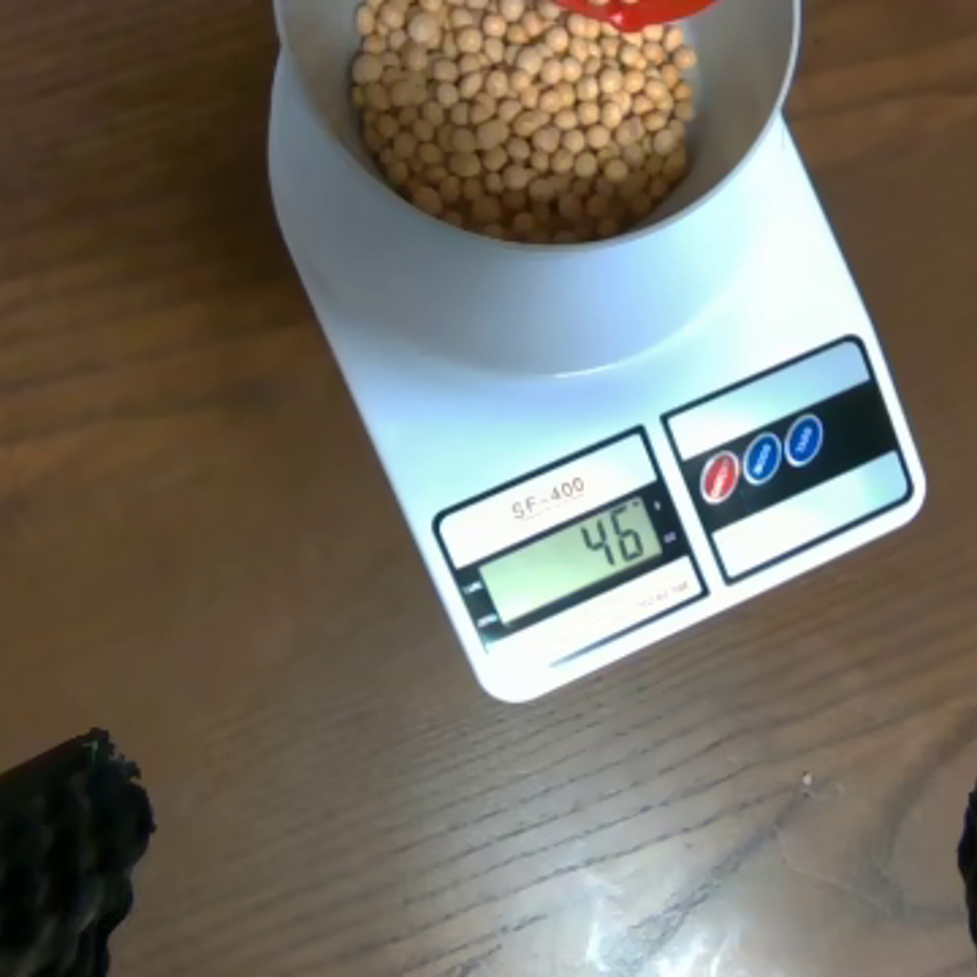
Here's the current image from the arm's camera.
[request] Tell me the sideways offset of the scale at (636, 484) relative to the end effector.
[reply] Should be 0.023m right.
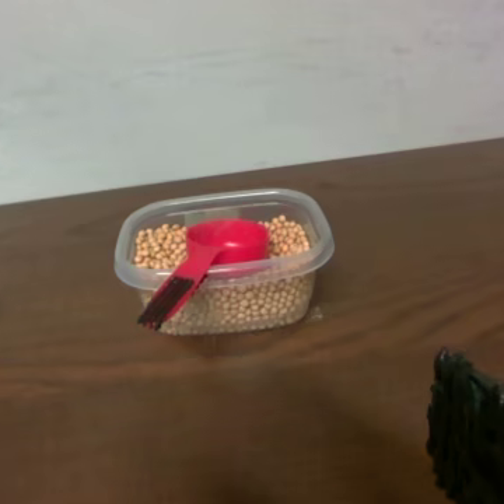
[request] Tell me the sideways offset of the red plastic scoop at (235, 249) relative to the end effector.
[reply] Should be 0.028m right.
